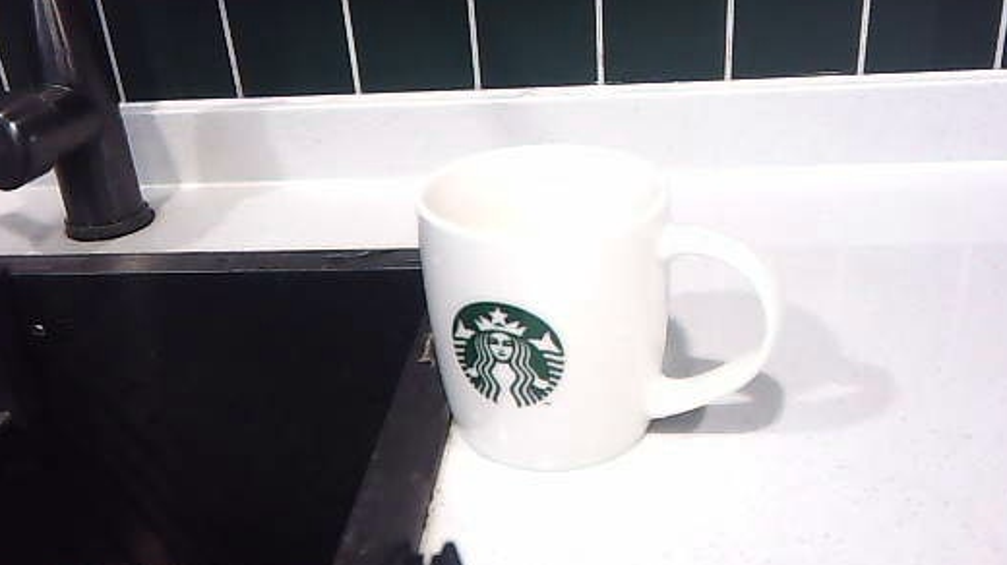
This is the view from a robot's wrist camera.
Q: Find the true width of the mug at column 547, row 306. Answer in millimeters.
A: The estimated width of the mug at column 547, row 306 is 110 mm.
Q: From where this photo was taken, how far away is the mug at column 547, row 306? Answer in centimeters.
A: The depth of the mug at column 547, row 306 is 27.1 cm.
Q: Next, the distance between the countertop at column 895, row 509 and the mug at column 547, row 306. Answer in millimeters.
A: Going straight from the countertop at column 895, row 509 to the mug at column 547, row 306 covers 126 mm.
